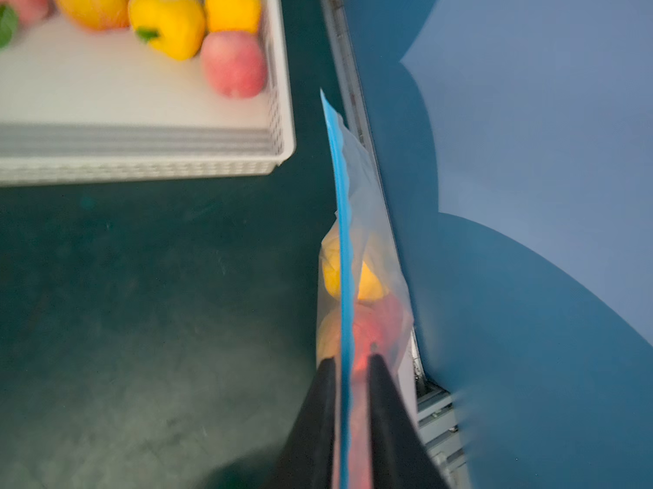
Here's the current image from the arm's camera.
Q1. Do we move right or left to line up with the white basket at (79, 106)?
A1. Left

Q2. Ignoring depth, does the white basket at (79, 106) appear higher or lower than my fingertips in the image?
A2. Higher

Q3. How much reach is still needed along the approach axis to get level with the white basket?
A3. 11.2 in

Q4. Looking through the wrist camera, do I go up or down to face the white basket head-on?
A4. Up

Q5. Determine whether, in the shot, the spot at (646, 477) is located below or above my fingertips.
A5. Below

